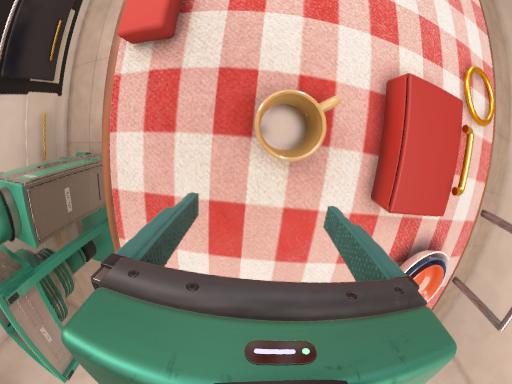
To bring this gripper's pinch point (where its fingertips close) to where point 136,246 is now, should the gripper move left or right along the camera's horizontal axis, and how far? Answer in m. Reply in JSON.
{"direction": "left", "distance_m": 0.072}

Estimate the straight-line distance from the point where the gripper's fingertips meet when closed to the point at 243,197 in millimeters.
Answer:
107

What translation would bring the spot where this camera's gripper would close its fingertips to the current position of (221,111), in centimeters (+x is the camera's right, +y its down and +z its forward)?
(-5.5, -13.1, 6.9)

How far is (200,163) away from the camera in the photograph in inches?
11.71

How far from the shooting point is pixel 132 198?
0.315 metres

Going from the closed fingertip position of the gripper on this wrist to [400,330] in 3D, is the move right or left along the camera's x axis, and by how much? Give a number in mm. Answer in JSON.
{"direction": "right", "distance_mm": 40}

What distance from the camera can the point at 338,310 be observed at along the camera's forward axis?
60 mm

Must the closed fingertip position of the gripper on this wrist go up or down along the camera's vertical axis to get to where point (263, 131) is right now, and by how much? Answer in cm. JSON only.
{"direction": "up", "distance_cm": 10.1}

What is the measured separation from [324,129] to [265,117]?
94 millimetres

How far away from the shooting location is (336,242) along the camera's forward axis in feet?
0.561

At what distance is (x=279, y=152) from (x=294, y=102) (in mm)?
67

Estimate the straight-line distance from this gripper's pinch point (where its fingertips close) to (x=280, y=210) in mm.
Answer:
113

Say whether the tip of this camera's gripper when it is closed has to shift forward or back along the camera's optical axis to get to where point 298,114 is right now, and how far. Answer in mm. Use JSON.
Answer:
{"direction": "forward", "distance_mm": 62}

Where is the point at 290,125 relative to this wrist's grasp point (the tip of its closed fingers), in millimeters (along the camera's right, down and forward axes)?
(40, -109, 67)

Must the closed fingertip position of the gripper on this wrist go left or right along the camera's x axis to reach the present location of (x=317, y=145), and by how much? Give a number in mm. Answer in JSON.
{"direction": "right", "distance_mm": 58}

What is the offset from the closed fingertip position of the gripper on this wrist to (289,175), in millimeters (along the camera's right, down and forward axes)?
(41, -42, 93)

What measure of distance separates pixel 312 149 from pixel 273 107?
0.094m

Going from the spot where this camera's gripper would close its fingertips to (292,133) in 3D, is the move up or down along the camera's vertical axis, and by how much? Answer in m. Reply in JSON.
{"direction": "up", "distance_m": 0.098}

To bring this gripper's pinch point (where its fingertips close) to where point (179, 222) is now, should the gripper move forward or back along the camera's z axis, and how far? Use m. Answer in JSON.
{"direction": "back", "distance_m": 0.056}

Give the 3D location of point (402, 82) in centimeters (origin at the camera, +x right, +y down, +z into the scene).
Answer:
(19.8, -14.8, 21.1)
